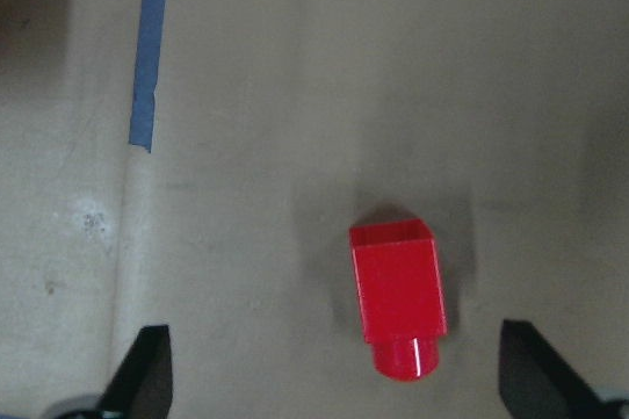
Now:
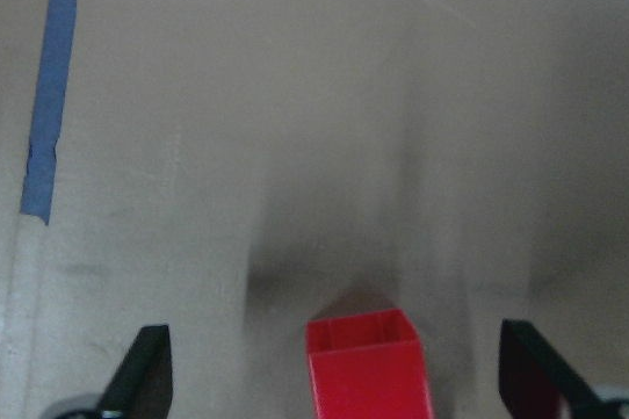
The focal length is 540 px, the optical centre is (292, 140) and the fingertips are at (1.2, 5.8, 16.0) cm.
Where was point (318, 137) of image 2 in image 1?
[359, 85]
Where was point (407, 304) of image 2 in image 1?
[427, 215]
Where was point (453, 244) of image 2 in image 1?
[463, 170]
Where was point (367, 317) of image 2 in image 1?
[395, 224]
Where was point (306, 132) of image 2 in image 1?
[350, 81]
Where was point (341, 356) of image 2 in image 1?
[376, 250]
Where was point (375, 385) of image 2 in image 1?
[401, 271]
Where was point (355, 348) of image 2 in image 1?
[387, 244]
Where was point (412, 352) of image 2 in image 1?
[428, 248]
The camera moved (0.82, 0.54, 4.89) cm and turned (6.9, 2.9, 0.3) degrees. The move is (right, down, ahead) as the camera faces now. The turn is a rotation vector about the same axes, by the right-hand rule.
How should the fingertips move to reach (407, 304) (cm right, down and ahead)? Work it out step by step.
Match in image 1: (427, 215)
Lens distortion: small
Without the rotation = (427, 215) rotated by (-6.9, -2.9, -0.3) degrees = (402, 281)
Shift in y = 281 - 304 = -23 px
Pixels from centre = 281 - 140 = 141 px
Depth = (focal length * move down - pixels from centre * move ahead) / shift = (540 * 0.54 - 141 * 4.89) / (-23) = (291.6 - 689.49) / (-23) = -397.89 / (-23) = 17.3 cm
Right of the camera = (x - centre x) * depth / focal length = (407 - 292) * 17.3 / 540 = 3.7 cm
Down from the camera = (y - centre y) * depth / focal length = (304 - 140) * 17.3 / 540 = 5.3 cm
Offset = (right, down, depth) - fingertips = (3.7, 5.3, 17.3) - (1.2, 5.8, 16.0) = (2.5, -0.5, 1.3) cm
Between the fingers? maybe
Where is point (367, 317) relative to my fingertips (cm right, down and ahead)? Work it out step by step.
Match in image 1: (395, 224)
Lens distortion: small
Without the rotation = (395, 224) rotated by (-6.9, -2.9, -0.3) degrees = (370, 291)
Shift in y = 291 - 317 = -26 px
Pixels from centre = 291 - 140 = 151 px
Depth = (focal length * move down - pixels from centre * move ahead) / shift = (540 * 0.54 - 151 * 4.89) / (-26) = (291.6 - 738.39) / (-26) = -446.79 / (-26) = 17.2 cm
Right of the camera = (x - centre x) * depth / focal length = (367 - 292) * 17.2 / 540 = 2.4 cm
Down from the camera = (y - centre y) * depth / focal length = (317 - 140) * 17.2 / 540 = 5.6 cm
Offset = (right, down, depth) - fingertips = (2.4, 5.6, 17.2) - (1.2, 5.8, 16.0) = (1.2, -0.2, 1.2) cm
Between the fingers? maybe
